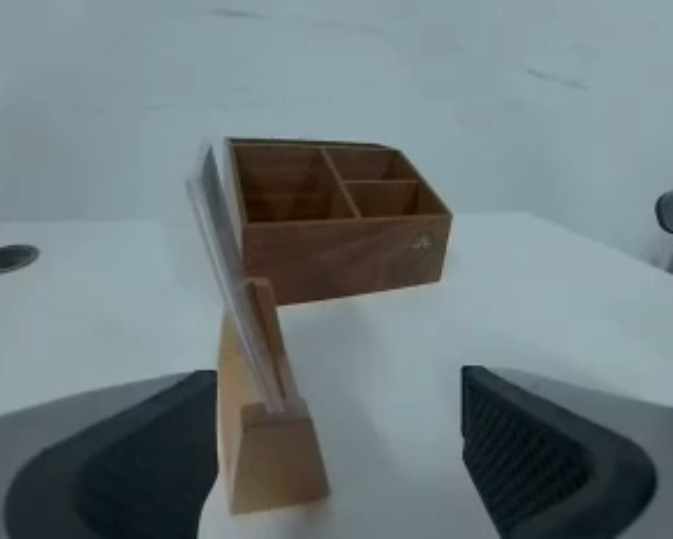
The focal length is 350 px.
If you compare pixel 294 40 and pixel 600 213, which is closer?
pixel 294 40

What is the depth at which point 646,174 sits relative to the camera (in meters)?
1.158

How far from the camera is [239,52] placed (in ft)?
1.685

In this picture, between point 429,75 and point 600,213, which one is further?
point 600,213

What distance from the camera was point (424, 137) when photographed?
71.1 centimetres

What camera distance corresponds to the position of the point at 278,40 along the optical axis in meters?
0.524

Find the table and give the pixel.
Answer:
[597,297]

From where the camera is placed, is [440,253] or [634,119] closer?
[440,253]

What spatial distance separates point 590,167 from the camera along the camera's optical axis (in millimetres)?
976

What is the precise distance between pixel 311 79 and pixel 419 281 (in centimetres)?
44.6

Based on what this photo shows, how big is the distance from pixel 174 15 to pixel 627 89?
4.601 feet

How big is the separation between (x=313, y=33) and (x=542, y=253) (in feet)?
1.769

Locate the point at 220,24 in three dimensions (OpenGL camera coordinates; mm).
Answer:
(-201, 406, -481)

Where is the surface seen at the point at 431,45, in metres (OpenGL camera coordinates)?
(0.201, 0.466, -0.619)

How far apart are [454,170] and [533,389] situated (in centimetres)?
79.2

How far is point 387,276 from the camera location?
324 millimetres

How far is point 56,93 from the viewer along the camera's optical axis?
44.0 cm

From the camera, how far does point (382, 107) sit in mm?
648
